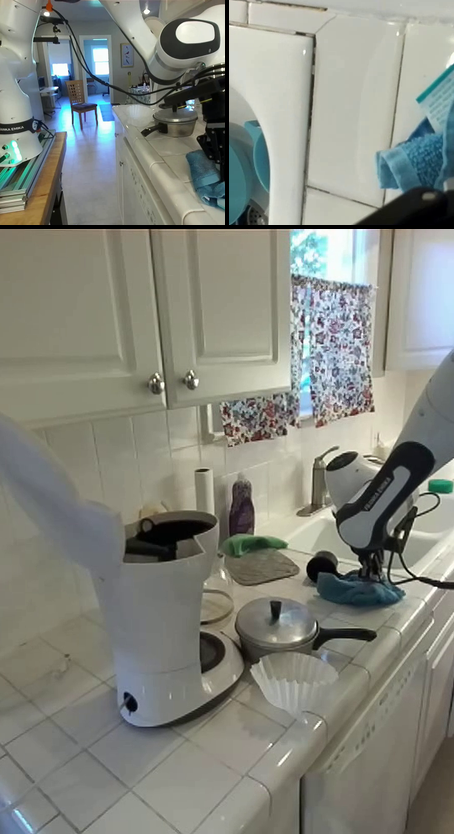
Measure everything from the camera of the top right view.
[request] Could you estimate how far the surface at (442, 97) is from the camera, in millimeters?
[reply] 183 millimeters.
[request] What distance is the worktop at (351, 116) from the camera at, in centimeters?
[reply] 23 centimeters.
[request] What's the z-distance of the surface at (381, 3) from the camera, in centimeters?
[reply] 21 centimeters.
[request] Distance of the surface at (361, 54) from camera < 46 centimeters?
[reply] Yes.
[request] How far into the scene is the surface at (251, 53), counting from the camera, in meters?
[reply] 0.26 meters.
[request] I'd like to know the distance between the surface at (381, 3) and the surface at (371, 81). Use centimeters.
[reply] 4 centimeters.
